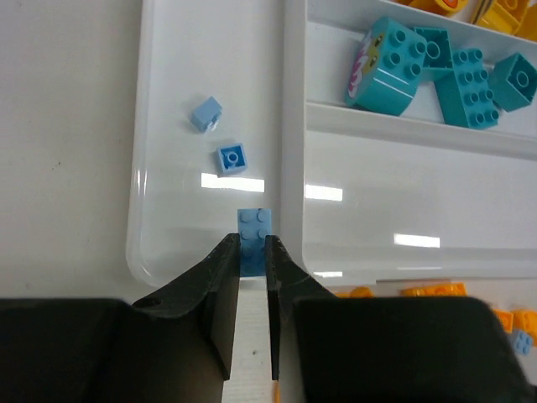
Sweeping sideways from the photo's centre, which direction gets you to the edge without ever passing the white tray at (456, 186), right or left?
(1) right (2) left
2
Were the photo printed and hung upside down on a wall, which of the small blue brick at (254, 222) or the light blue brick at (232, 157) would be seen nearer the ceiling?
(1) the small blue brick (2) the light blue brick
1
